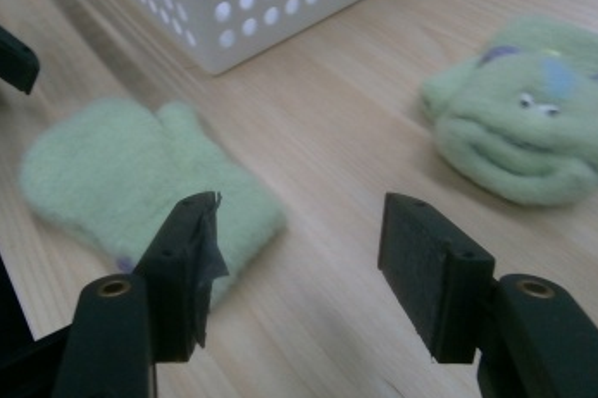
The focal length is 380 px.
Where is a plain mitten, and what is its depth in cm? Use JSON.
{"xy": [142, 181], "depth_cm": 14.9}
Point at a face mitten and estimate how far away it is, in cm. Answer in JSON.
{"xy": [529, 143], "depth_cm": 15.1}
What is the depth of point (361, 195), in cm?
16.9
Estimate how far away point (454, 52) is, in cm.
21.6
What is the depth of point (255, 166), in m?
0.182
